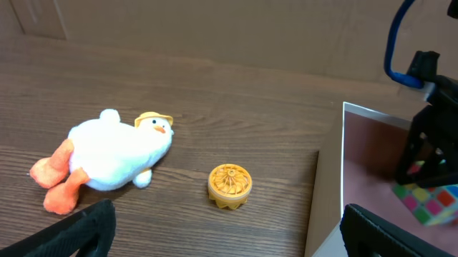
1. If the camera rolled a full turn around its lens axis, which side of the image would the duck at column 109, row 153 be on, left or right?
Left.
2. Interpolating halfway from the duck at column 109, row 153 toward the small yellow round toy at column 230, row 178, is the new point to the right or left of where you started?
Right.
